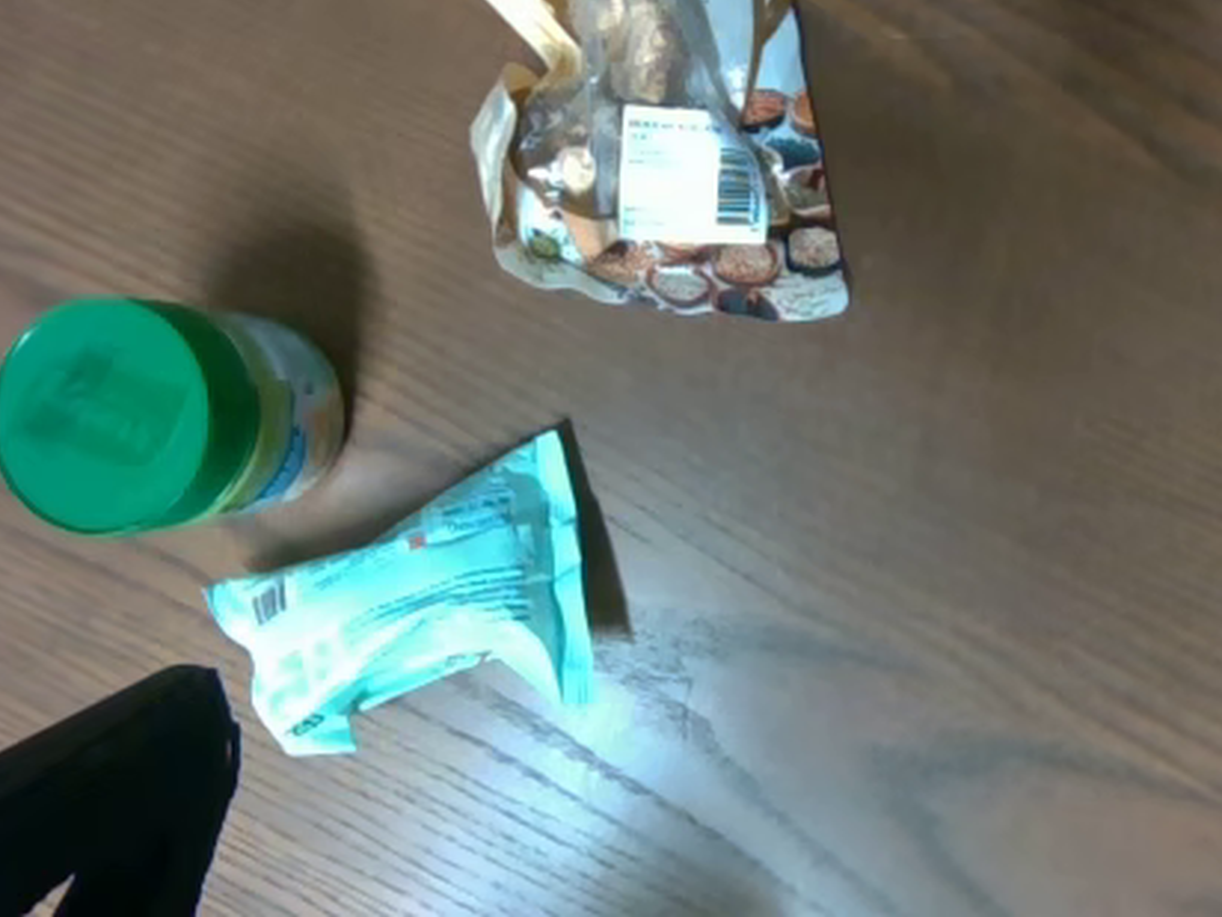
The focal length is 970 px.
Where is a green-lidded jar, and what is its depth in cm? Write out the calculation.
Position in the image: (164, 402)
Opposite edges: (166, 304), (166, 526)
Size in the image = 526 - 304 = 222 px
Actual size ≈ 6.0 cm
Distance from the camera = focal length · actual size / size in the image = 970 · 6.0 / 222 = 26.2 cm
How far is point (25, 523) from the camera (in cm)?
35.0
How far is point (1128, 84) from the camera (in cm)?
31.5
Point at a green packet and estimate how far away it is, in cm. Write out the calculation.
Position in the image: (390, 615)
Opposite edges: (255, 707), (579, 560)
Size in the image = √((579 - 255)² + (707 - 560)²) = 356 px
Actual size ≈ 10.9 cm
Distance from the camera = focal length · actual size / size in the image = 970 · 10.9 / 356 = 29.7 cm
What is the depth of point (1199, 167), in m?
0.312
